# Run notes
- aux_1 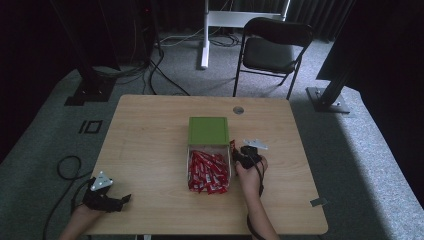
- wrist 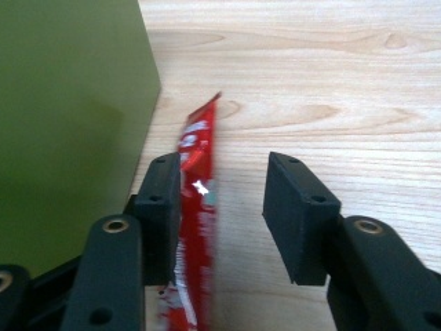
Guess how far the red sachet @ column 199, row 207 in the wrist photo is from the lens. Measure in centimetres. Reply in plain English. About 10.2 centimeters.
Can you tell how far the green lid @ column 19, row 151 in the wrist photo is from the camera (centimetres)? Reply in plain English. 7.0 centimeters or so.
